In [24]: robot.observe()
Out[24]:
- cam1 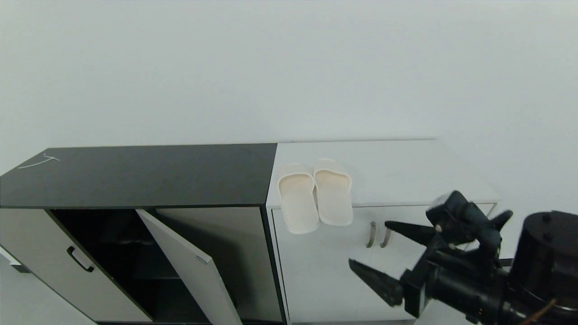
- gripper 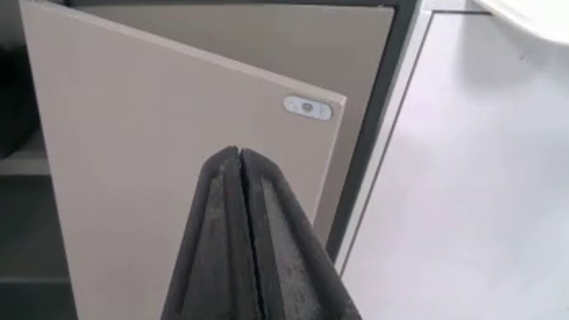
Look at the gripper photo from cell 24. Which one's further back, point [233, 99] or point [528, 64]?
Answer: Point [528, 64].
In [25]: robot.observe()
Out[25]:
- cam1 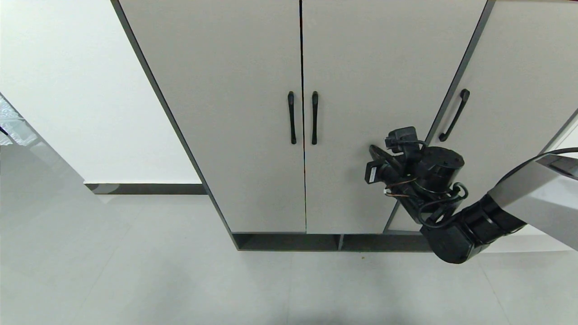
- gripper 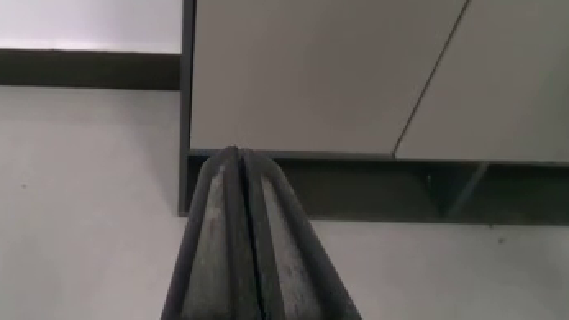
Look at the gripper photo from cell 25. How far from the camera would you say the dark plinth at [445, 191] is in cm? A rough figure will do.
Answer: 62 cm.
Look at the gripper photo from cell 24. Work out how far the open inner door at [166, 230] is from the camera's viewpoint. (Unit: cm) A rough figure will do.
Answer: 34 cm.
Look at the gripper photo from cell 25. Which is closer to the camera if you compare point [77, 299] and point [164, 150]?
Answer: Point [77, 299].
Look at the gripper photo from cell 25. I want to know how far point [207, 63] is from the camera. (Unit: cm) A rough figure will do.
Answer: 41 cm.
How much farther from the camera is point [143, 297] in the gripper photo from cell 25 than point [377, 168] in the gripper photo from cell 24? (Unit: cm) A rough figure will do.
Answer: 9 cm.
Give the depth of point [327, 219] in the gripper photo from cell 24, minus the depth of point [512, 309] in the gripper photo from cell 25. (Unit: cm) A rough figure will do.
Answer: -12 cm.
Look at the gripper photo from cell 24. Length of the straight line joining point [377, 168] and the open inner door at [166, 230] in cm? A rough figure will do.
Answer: 16 cm.
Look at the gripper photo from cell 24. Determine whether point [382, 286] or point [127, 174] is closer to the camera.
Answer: Point [127, 174].
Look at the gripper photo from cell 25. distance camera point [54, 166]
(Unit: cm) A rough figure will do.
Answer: 58 cm.
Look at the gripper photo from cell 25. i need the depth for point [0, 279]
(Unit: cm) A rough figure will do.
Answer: 48 cm.
